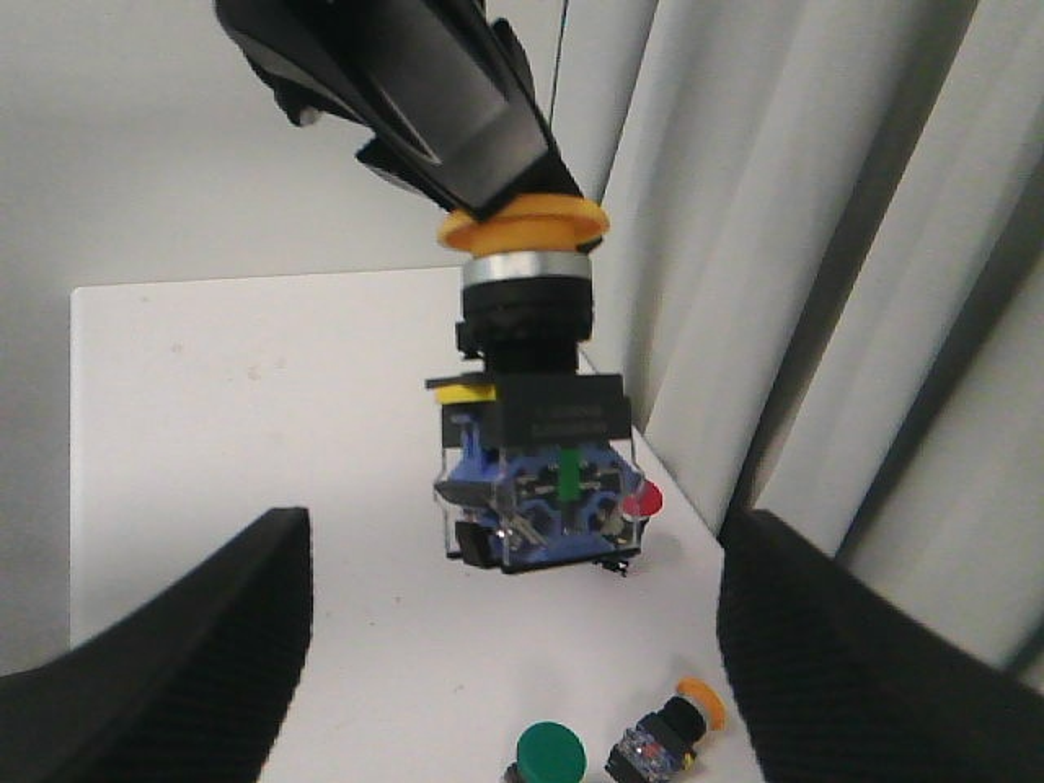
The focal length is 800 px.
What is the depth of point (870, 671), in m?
0.075
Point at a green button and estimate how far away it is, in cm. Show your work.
Position in the image: (552, 757)
Edge pixels: (517, 752), (583, 752)
Size in pixels = 583 − 517 = 66 px
Real size ≈ 3.6 cm
Distance from the camera = focal length × real size / size in pixels = 800 × 3.6 / 66 = 43.6 cm
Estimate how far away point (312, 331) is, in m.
0.809
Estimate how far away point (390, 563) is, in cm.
61.1
